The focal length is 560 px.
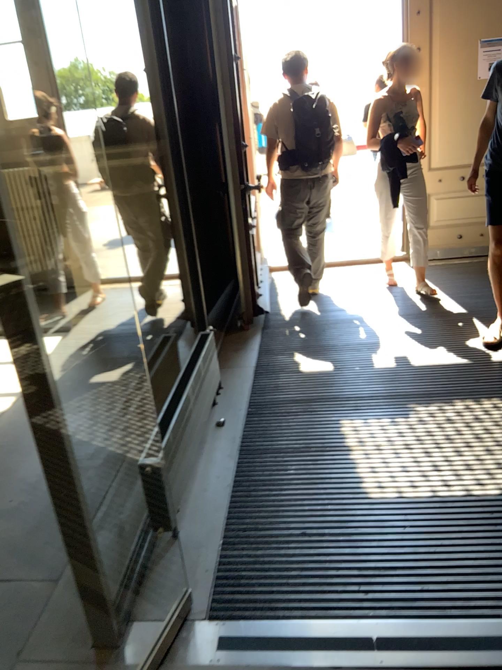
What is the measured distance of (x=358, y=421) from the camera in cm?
269

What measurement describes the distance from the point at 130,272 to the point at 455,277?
8.36 feet

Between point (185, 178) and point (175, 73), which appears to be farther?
point (175, 73)

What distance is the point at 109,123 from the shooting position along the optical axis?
3.60 m

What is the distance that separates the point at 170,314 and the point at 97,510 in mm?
2134

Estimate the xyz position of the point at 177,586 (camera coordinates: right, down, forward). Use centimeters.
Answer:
(-24, 86, 185)

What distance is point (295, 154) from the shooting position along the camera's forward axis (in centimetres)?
399

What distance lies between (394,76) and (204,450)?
2827 millimetres

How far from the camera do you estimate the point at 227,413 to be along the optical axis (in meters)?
2.86

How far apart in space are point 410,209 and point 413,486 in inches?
99.2

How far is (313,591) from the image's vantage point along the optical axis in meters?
1.78

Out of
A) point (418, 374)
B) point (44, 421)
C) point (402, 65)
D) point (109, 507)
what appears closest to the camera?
point (44, 421)

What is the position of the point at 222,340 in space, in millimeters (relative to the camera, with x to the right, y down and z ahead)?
(-187, 85, 3789)

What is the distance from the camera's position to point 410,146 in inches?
161

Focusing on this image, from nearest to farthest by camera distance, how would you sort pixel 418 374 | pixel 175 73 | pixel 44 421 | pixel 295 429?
pixel 44 421 → pixel 295 429 → pixel 418 374 → pixel 175 73

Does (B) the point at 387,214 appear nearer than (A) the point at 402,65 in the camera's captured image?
No

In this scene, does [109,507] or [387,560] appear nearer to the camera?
[387,560]

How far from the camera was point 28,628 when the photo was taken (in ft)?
5.76

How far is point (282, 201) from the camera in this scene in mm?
4117

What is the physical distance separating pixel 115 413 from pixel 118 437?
0.86ft

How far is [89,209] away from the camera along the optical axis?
384 cm

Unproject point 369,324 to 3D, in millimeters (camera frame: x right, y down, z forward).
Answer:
(802, -21, 3777)

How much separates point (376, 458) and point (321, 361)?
1.01 metres
